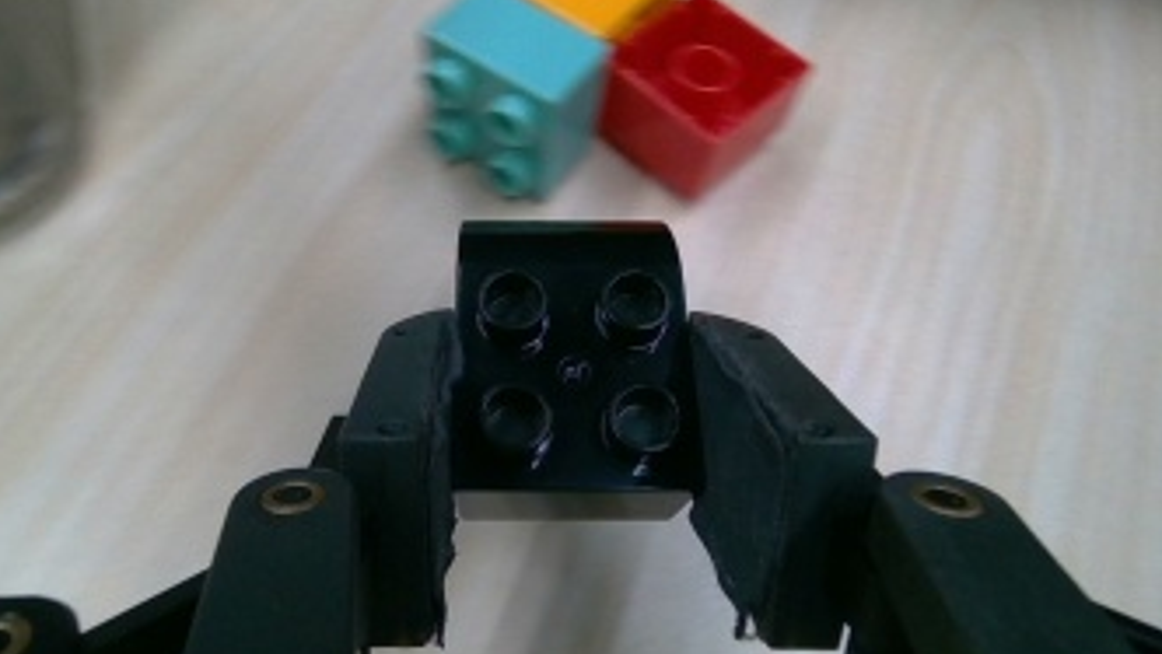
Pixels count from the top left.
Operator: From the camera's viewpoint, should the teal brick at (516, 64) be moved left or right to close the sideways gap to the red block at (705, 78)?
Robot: right
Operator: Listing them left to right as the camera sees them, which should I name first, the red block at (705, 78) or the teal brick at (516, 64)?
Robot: the teal brick
